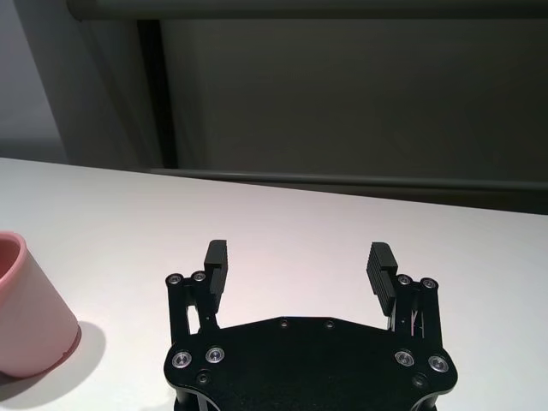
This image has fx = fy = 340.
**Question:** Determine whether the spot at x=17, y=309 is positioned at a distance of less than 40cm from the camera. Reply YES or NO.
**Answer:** YES

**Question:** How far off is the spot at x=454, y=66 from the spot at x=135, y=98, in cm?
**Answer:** It's about 76.9cm.

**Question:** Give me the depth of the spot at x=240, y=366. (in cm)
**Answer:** Close to 10.2cm.

